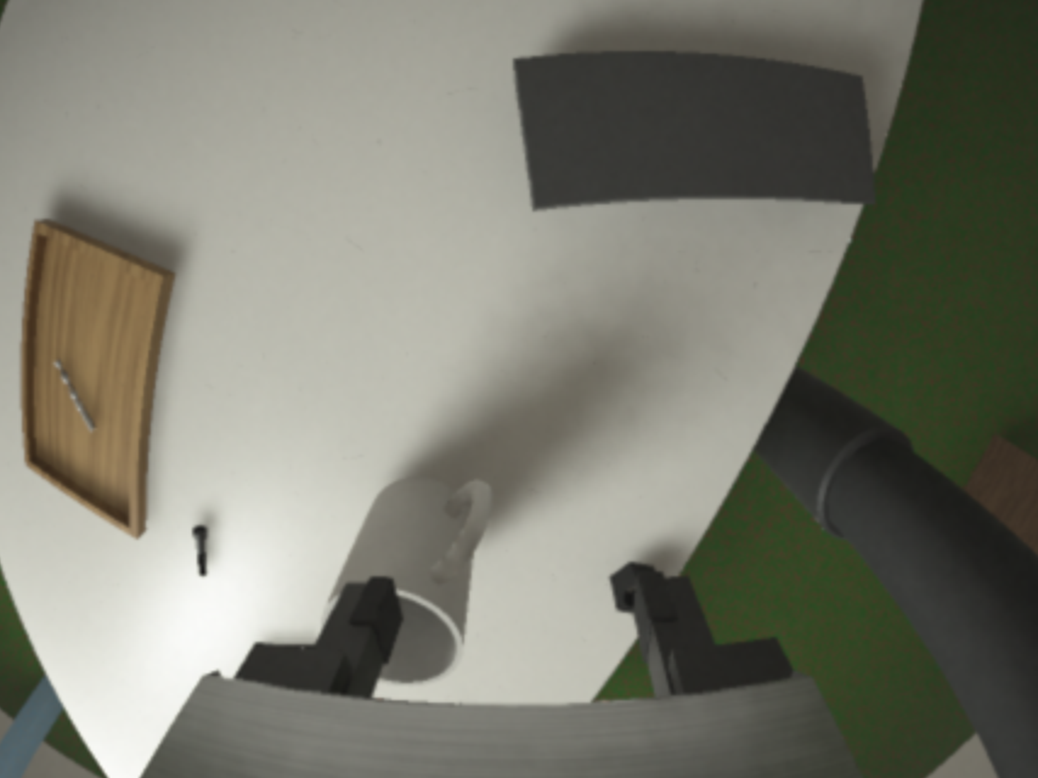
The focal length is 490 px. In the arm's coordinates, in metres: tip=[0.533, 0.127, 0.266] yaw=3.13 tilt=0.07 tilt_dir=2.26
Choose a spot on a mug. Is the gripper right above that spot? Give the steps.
Mug: at (409, 555)
Where the gripper would land: (516, 389)
Offset right in the picture ≈ -0.054 m
Offset up in the picture ≈ -0.054 m
Picture right, in the arm's axes = (cos(yaw), sin(yaw)) = (cos(3.13), sin(3.13)) = (-1.000, 0.012)
Picture up, in the arm's axes = (-sin(yaw), cos(yaw)) = (-0.012, -1.000)
Move = offset right * picture right + offset up * picture up = -0.054 * (-1.000, 0.012) + (-0.054) * (-0.012, -1.000) = (0.055, 0.053) m
Target = tip + move = (0.533, 0.127) + (0.055, 0.053) = (0.588, 0.180) m
Distance to move = sqrt(0.055^2 + 0.053^2) = 0.076 m
Lined up (within 0.02 m)? 0.076 >= 0.02, so no
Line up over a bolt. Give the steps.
Bolt: at (202, 548)
Where the gripper would land: (516, 389)
Offset right in the picture ≈ -0.242 m
Offset up in the picture ≈ -0.099 m
Picture right, in the arm's axes = (cos(yaw), sin(yaw)) = (cos(3.13), sin(3.13)) = (-1.000, 0.012)
Picture up, in the arm's axes = (-sin(yaw), cos(yaw)) = (-0.012, -1.000)
Move = offset right * picture right + offset up * picture up = -0.242 * (-1.000, 0.012) + (-0.099) * (-0.012, -1.000) = (0.243, 0.096) m
Target = tip + move = (0.533, 0.127) + (0.243, 0.096) = (0.776, 0.223) m
Distance to move = sqrt(0.243^2 + 0.096^2) = 0.261 m
Lined up before moving (within 0.02 m)? 0.261 >= 0.02, so no
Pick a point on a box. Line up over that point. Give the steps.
Box: at (691, 130)
Where the gripper would land: (516, 389)
Offset right in the picture ≈ 0.087 m
Offset up in the picture ≈ 0.135 m
Picture right, in the arm's axes = (cos(yaw), sin(yaw)) = (cos(3.13), sin(3.13)) = (-1.000, 0.012)
Picture up, in the arm's axes = (-sin(yaw), cos(yaw)) = (-0.012, -1.000)
Move = offset right * picture right + offset up * picture up = 0.087 * (-1.000, 0.012) + 0.135 * (-0.012, -1.000) = (-0.089, -0.134) m
Target = tip + move = (0.533, 0.127) + (-0.089, -0.134) = (0.444, -0.007) m
Distance to move = sqrt((-0.089)^2 + (-0.134)^2) = 0.161 m
Lined up before moving (within 0.02 m)? 0.161 >= 0.02, so no
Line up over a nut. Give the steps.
Nut: at (625, 579)
Where the gripper would land: (516, 389)
Offset right in the picture ≈ 0.064 m
Offset up in the picture ≈ -0.129 m
Picture right, in the arm's axes = (cos(yaw), sin(yaw)) = (cos(3.13), sin(3.13)) = (-1.000, 0.012)
Picture up, in the arm's axes = (-sin(yaw), cos(yaw)) = (-0.012, -1.000)
Move = offset right * picture right + offset up * picture up = 0.064 * (-1.000, 0.012) + (-0.129) * (-0.012, -1.000) = (-0.062, 0.130) m
Target = tip + move = (0.533, 0.127) + (-0.062, 0.130) = (0.471, 0.257) m
Distance to move = sqrt((-0.062)^2 + 0.130^2) = 0.144 m
Lined up before moving (within 0.02 m)? 0.144 >= 0.02, so no
